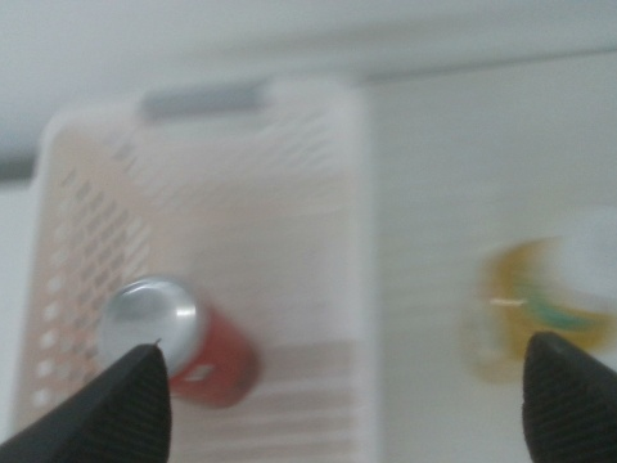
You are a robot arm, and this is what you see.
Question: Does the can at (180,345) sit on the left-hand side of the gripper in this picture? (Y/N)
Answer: Y

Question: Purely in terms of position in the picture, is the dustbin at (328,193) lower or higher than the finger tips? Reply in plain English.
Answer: The dustbin at (328,193) is higher in the picture.

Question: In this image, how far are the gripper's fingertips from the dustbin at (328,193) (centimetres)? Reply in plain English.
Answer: That's about 35.5 cm.

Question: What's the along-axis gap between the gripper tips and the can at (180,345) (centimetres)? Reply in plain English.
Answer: About 16.4 cm along the axis.

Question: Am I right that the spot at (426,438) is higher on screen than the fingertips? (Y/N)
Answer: N.

